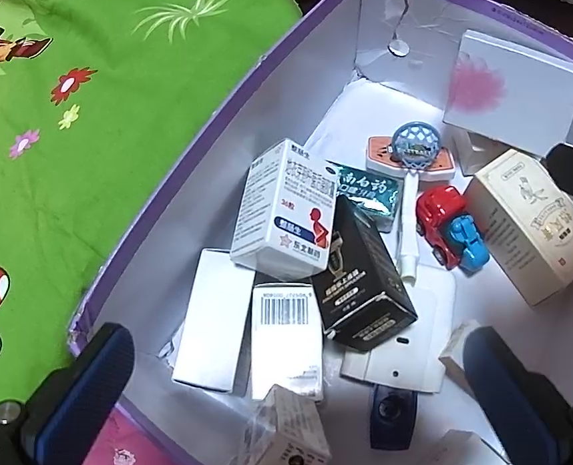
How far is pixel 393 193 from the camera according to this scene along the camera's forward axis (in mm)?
271

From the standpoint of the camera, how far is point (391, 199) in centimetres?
26.9

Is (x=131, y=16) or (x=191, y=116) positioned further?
(x=131, y=16)

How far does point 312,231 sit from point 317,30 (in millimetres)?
132

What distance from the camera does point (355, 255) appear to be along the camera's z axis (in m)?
0.219

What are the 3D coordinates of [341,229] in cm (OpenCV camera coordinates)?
(3.2, -0.2, 23.7)

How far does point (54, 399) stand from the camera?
0.249ft

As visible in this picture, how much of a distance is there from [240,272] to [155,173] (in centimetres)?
7.9

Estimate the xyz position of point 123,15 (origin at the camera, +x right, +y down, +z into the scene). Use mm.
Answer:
(-118, -153, 248)

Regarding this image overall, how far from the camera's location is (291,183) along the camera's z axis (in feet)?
0.740

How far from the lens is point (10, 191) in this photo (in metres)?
0.208

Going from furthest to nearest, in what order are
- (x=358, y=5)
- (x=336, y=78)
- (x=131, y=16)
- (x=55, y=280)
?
(x=336, y=78)
(x=358, y=5)
(x=131, y=16)
(x=55, y=280)

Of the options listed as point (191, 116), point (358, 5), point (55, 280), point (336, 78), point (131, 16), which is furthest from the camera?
point (336, 78)

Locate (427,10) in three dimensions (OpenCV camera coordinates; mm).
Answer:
(105, -165, 261)

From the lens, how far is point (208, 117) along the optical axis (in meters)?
0.210

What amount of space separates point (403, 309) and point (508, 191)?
11.3cm

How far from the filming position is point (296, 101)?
0.273 meters

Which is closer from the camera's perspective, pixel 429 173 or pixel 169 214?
pixel 169 214

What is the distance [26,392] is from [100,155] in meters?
0.134

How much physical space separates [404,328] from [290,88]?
16.7 centimetres

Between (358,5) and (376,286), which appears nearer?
(376,286)

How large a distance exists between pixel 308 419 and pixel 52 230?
0.523 ft

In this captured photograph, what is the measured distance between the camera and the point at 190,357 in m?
0.224
